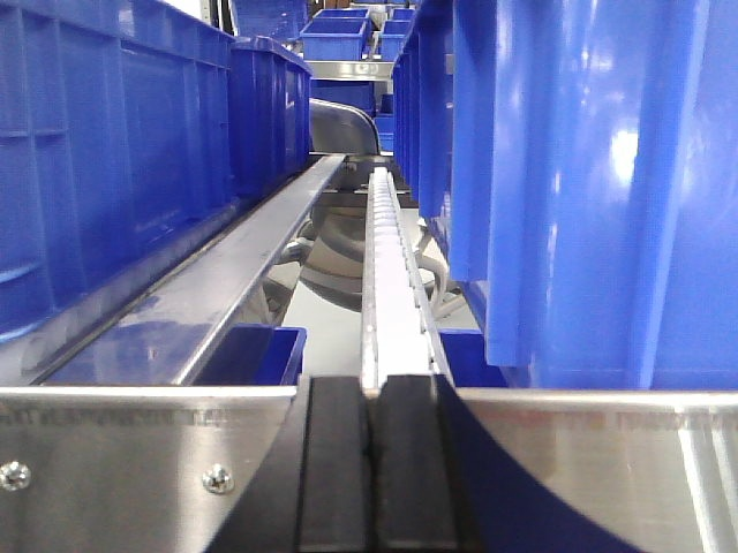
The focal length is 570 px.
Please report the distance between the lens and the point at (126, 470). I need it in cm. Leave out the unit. 17.5
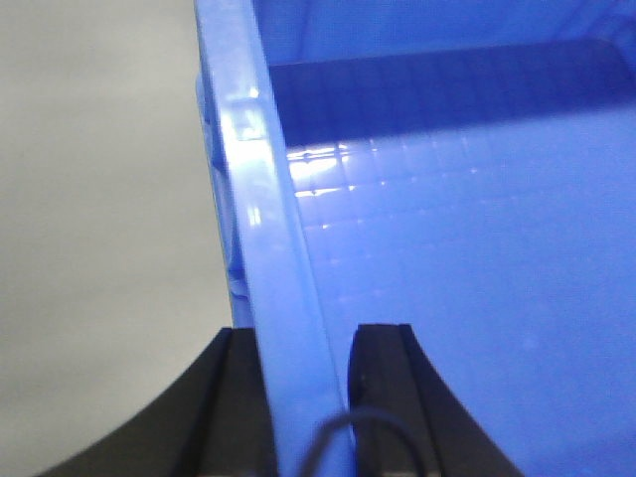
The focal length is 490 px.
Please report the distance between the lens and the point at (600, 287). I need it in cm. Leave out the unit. 29.7
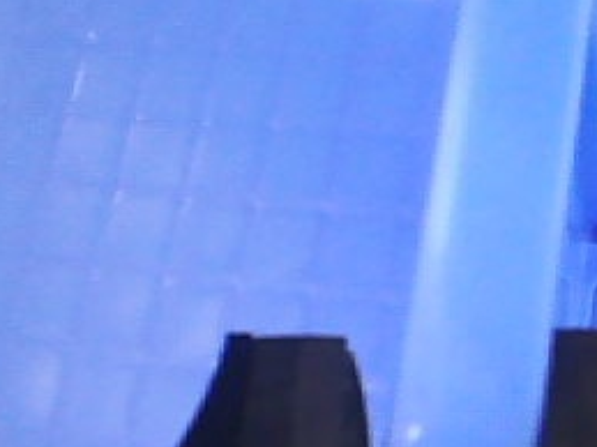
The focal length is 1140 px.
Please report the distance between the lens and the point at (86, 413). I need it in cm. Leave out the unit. 29.7
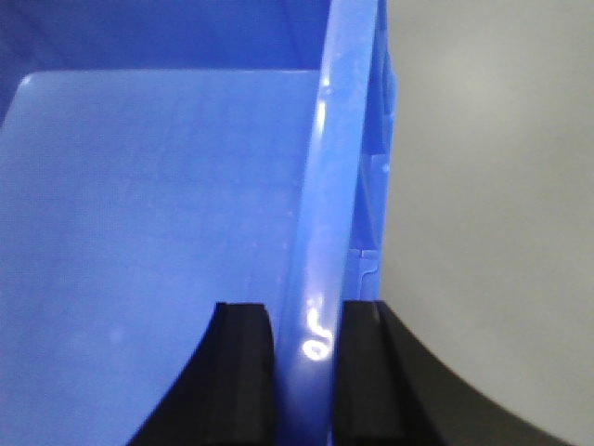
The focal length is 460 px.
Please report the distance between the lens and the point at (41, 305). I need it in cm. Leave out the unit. 30.8
